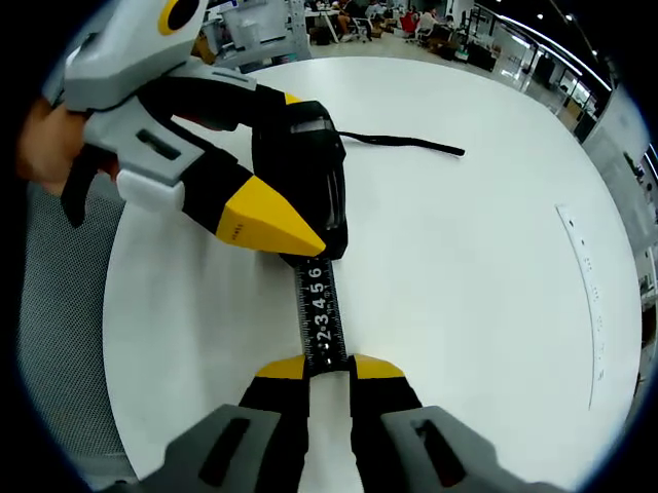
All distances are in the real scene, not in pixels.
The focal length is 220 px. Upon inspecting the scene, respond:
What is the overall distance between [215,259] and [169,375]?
0.109m

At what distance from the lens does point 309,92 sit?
0.255m

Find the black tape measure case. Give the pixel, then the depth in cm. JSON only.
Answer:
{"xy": [299, 154], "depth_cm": 9.0}

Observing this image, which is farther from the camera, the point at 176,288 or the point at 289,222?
the point at 176,288

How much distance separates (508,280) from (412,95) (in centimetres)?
28.7

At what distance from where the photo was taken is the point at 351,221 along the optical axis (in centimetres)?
16.3

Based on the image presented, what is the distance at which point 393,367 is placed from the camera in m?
0.087

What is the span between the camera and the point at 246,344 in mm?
131

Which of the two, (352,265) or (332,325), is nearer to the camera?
(332,325)

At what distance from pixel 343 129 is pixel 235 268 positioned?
0.585 ft

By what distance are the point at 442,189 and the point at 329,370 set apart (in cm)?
17.1

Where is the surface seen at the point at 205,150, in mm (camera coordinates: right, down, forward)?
(-53, -44, 74)

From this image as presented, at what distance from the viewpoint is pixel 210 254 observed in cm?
15.9

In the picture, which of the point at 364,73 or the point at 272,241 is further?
the point at 364,73

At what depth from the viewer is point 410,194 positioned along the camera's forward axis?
0.170m

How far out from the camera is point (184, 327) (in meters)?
0.136

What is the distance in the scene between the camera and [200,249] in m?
0.162

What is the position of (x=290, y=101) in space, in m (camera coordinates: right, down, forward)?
(-0.027, -0.104, 0.120)
